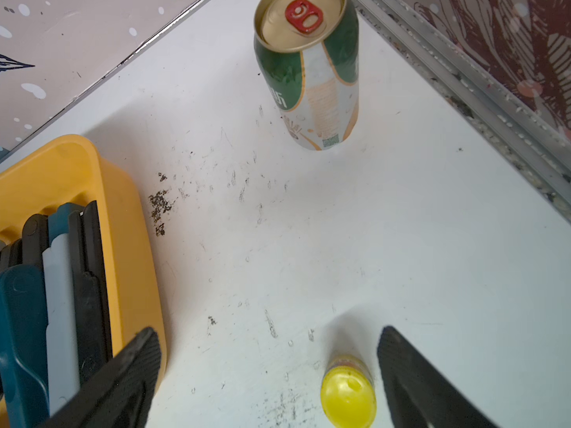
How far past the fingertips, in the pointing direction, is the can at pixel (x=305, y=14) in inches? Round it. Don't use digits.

Four inches

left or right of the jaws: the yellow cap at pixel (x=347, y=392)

Right

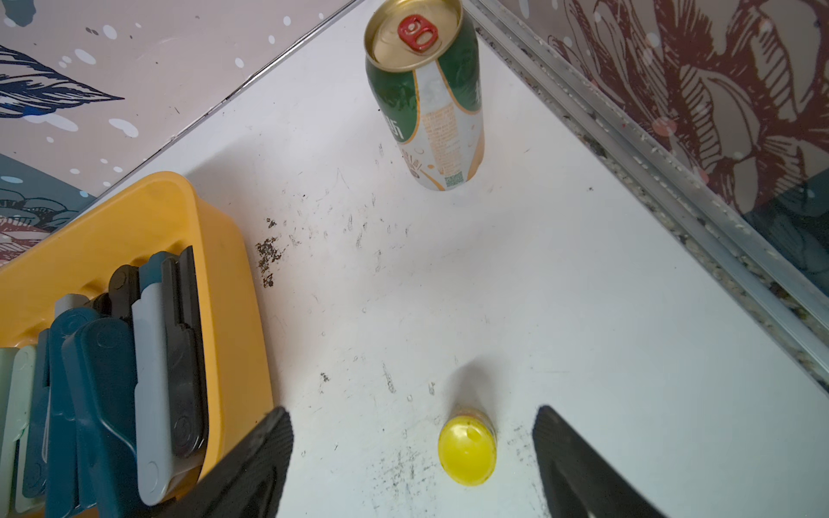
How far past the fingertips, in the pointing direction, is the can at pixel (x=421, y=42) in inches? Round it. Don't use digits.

Five inches

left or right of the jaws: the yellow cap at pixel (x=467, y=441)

Right

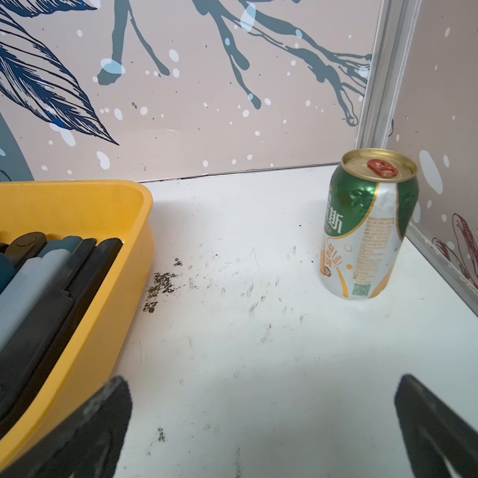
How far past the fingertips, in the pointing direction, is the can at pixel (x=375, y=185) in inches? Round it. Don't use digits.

Five inches

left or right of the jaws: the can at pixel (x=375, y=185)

Right

